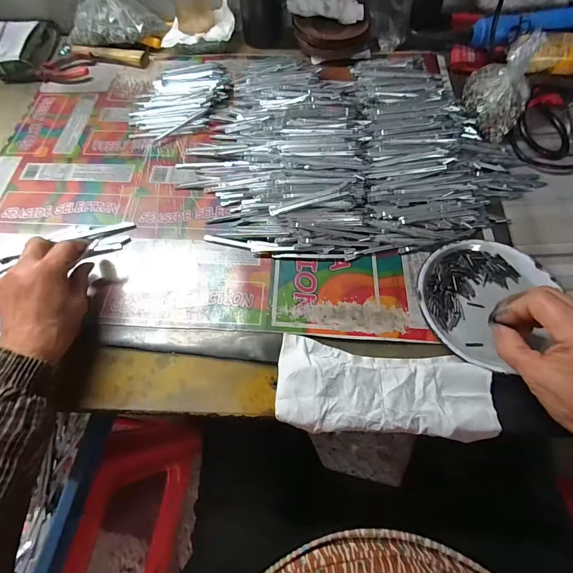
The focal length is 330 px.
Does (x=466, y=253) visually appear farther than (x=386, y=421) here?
Yes

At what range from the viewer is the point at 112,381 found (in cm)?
30.8

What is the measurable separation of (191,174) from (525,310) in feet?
1.23

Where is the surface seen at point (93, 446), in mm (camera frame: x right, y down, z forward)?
(-229, 187, 389)

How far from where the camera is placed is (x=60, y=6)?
50.7 cm

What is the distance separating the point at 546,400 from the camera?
0.852ft

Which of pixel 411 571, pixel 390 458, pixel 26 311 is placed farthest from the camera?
pixel 390 458

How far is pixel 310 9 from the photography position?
1.595 feet

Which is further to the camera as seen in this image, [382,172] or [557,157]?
[557,157]

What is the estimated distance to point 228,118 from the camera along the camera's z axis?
0.45m

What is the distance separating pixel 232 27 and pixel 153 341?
19.92 inches

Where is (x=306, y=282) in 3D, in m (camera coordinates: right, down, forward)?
(0.020, -0.005, 0.352)

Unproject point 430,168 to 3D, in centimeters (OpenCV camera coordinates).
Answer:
(16.0, -13.4, 37.0)

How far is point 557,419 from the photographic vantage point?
259 millimetres

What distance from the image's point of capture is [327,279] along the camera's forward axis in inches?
13.92

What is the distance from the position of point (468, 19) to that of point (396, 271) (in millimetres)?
447

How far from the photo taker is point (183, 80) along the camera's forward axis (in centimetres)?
45.5

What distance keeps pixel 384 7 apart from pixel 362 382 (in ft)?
1.85

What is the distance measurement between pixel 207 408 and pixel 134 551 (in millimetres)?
748

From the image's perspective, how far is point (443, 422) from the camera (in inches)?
11.34

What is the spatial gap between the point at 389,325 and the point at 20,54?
682 mm

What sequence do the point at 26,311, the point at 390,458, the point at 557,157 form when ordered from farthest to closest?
the point at 390,458, the point at 557,157, the point at 26,311

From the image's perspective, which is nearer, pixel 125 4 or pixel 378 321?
pixel 378 321
